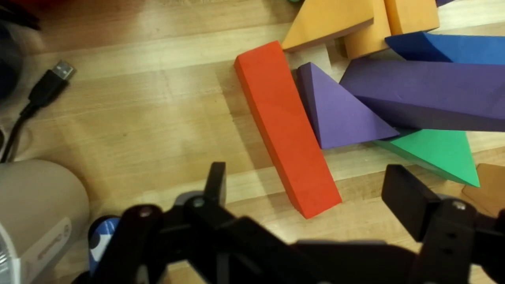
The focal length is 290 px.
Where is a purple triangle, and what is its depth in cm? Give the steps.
Position in the image: (343, 110)
Edges: (317, 139), (353, 95)
Size in the image = √((353 − 317)² + (139 − 95)²) = 57 px
Actual size ≈ 4.9 cm
Distance = focal length × actual size ÷ size in the image = 290 × 4.9 ÷ 57 = 24.9 cm
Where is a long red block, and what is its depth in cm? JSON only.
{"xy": [290, 130], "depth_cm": 24.0}
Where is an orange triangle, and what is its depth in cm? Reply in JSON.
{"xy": [331, 21], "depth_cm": 22.0}
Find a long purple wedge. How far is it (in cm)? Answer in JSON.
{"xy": [430, 92], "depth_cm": 21.2}
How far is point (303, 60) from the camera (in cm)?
27.6
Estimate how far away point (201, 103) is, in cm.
26.4
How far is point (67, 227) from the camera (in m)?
0.198
